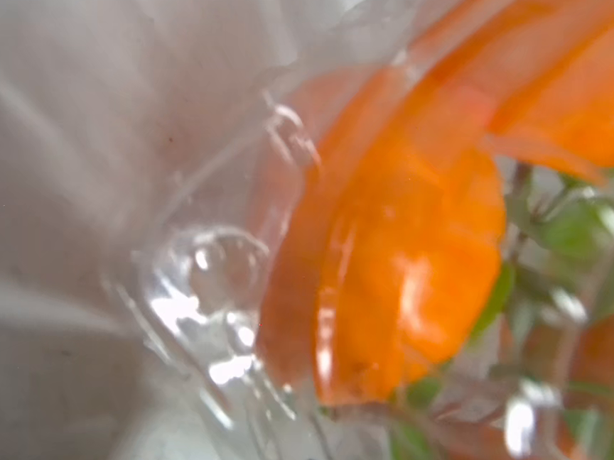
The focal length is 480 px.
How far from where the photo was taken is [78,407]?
0.274 ft

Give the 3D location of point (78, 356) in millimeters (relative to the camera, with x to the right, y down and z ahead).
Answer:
(-40, 21, 82)

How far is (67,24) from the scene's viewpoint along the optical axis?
0.07 meters

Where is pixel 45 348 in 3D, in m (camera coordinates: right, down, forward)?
(-0.043, 0.018, 0.075)

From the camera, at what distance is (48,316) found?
0.07 meters

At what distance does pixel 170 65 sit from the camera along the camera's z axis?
95 mm

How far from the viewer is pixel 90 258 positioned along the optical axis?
0.268ft

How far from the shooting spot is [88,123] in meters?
0.08

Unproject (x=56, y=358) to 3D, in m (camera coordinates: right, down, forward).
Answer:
(-0.042, 0.020, 0.077)

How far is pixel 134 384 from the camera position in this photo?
0.10 meters

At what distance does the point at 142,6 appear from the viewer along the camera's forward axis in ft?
0.28

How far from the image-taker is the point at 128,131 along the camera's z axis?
0.283ft
